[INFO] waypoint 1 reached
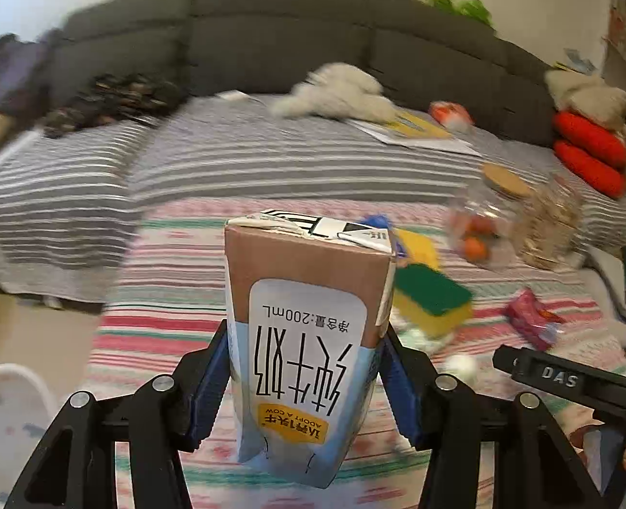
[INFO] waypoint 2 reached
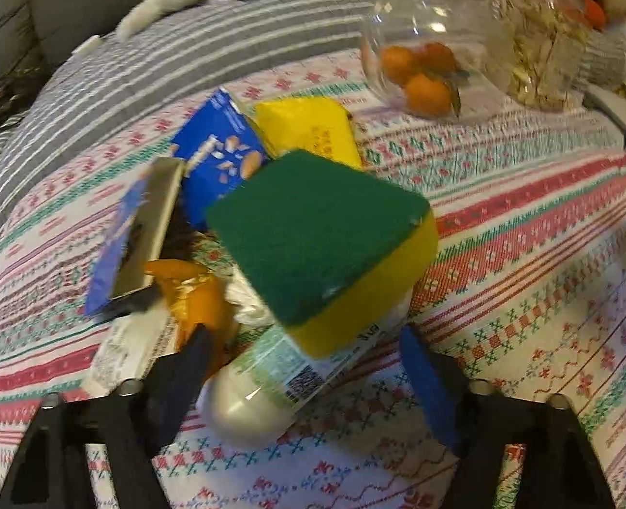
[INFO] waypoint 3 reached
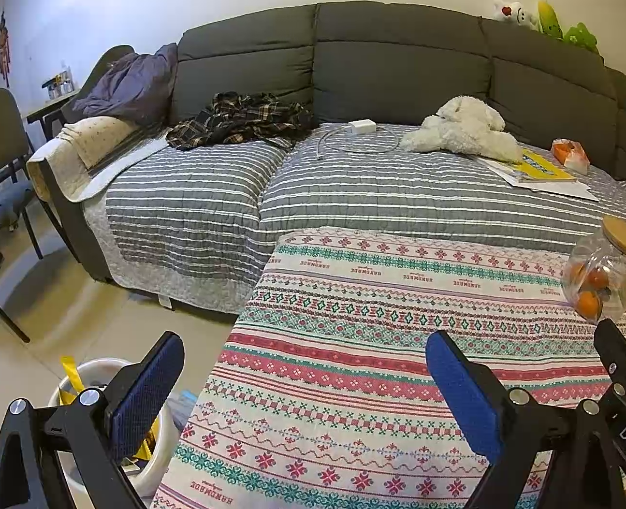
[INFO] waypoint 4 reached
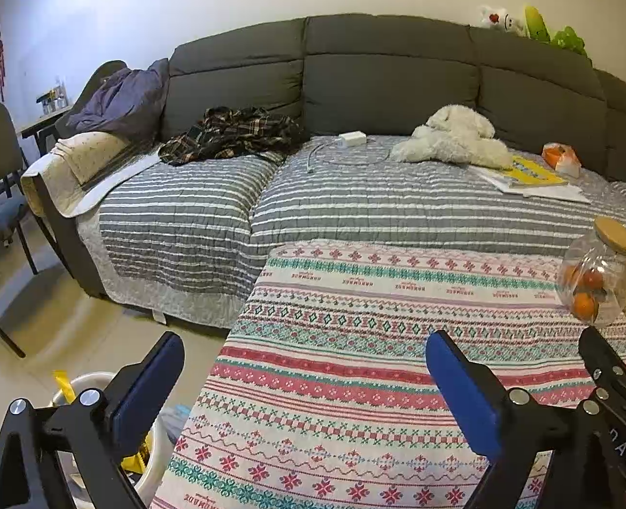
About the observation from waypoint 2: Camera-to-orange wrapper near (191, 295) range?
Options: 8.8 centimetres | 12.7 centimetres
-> 12.7 centimetres
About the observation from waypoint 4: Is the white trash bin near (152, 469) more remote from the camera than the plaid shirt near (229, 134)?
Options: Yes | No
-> No
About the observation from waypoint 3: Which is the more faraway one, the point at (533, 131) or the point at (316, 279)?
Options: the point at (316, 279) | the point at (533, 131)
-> the point at (533, 131)
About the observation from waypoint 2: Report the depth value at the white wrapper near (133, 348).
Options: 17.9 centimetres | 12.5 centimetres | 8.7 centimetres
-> 12.5 centimetres
